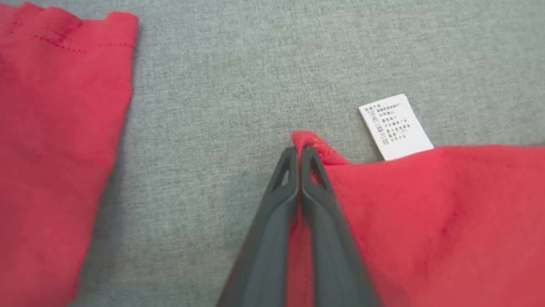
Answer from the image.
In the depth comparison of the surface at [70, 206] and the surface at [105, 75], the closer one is the surface at [70, 206].
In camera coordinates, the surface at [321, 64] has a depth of 0.124 m.
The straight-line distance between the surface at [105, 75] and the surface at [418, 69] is 0.158 m.
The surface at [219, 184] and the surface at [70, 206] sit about 0.056 m from each other.
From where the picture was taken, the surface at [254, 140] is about 0.121 m away.
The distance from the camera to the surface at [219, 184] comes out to 0.119 m.
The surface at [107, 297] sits 0.117 m from the camera.
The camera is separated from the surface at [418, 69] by 0.122 m.
